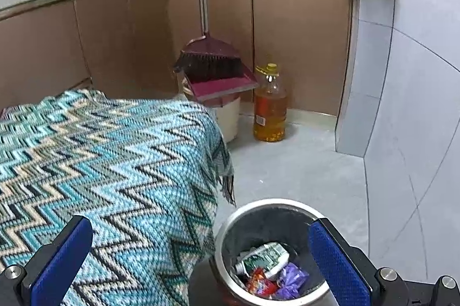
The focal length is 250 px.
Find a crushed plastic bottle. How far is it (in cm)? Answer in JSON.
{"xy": [262, 258], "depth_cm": 53.7}
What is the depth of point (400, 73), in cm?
59.5
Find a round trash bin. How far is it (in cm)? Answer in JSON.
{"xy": [228, 227], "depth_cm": 47.9}
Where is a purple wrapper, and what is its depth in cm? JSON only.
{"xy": [293, 281], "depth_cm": 46.7}
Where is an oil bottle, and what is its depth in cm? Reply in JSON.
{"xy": [271, 104], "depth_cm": 105.8}
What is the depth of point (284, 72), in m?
1.145
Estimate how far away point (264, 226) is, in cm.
54.8
